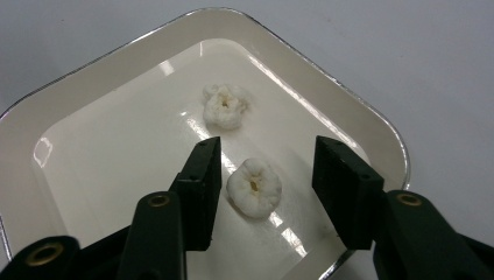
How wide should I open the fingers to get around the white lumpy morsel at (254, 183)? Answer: About 2.1 cm
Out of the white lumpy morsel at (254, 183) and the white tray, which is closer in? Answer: The white lumpy morsel
